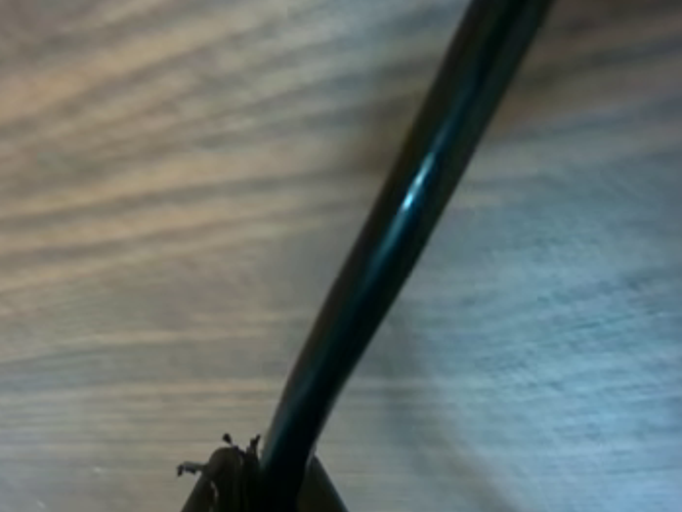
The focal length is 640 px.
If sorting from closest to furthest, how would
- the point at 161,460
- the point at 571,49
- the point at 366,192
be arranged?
the point at 571,49 < the point at 366,192 < the point at 161,460

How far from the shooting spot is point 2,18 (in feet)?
0.40

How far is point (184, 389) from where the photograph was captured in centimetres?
16.0

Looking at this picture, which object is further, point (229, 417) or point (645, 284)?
point (229, 417)

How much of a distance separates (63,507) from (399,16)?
0.639ft

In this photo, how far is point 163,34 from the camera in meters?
0.11

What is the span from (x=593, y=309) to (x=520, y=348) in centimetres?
1.6

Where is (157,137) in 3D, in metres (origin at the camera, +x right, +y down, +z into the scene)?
(-0.037, -0.024, 0.124)

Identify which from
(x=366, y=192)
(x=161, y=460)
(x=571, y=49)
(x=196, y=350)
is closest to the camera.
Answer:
(x=571, y=49)

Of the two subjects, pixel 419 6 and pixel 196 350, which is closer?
pixel 419 6

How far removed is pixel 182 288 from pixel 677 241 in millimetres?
98

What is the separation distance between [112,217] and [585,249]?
97 mm

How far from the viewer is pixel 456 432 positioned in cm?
14.1

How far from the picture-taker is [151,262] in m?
0.14

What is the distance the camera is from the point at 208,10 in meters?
0.11

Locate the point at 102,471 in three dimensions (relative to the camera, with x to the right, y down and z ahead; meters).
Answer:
(-0.074, 0.067, 0.191)

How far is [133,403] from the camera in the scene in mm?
169

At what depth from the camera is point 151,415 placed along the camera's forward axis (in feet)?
0.56

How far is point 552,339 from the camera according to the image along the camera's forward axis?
4.83 inches

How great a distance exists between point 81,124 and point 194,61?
3.2cm

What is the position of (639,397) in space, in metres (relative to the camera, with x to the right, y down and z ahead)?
(0.055, 0.026, 0.124)

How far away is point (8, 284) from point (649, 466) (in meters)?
0.15
